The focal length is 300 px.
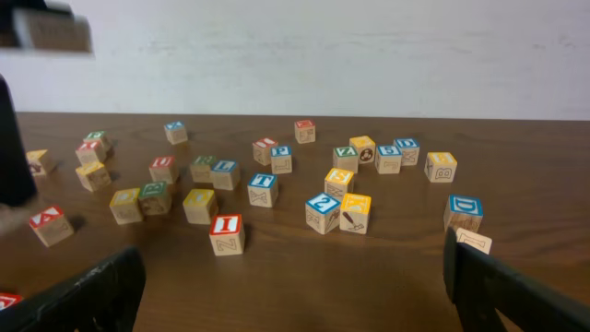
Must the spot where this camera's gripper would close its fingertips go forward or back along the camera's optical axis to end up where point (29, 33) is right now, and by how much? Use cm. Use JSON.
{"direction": "forward", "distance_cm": 7.9}

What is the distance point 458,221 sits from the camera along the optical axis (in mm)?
323

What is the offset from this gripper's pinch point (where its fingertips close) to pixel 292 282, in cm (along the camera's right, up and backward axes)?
(0.1, -7.7, -18.8)

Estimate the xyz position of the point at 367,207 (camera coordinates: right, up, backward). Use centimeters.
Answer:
(8.0, -4.6, -31.9)

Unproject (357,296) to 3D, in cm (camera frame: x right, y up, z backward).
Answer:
(5.8, -11.8, -26.7)

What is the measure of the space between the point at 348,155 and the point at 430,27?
11.10 inches

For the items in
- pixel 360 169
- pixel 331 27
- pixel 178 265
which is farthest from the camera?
pixel 331 27

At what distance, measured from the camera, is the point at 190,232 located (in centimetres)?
34.6

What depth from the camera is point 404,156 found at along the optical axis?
0.431 m

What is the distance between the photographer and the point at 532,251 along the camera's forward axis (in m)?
0.300

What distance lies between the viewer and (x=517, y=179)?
40.3 centimetres

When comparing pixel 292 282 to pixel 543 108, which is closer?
pixel 292 282

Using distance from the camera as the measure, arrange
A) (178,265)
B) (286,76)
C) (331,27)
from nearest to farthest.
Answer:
(178,265)
(331,27)
(286,76)

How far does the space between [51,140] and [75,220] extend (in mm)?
313

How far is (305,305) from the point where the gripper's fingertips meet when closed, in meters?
0.189

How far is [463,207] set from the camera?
324mm

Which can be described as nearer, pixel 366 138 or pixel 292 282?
pixel 292 282

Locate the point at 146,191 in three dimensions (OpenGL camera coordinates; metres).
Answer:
(-0.181, -0.033, -0.368)

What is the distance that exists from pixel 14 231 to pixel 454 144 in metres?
0.632

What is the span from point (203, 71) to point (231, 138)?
0.170m

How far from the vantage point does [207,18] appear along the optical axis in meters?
0.554

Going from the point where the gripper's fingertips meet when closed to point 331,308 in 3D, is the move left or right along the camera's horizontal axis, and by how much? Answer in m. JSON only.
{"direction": "right", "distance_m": 0.034}

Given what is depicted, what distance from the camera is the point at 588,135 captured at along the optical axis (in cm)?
49.0

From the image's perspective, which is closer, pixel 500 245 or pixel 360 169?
pixel 500 245

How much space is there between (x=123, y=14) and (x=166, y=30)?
89 mm

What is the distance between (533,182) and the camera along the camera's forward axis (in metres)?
0.395

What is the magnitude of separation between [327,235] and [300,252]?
37 millimetres
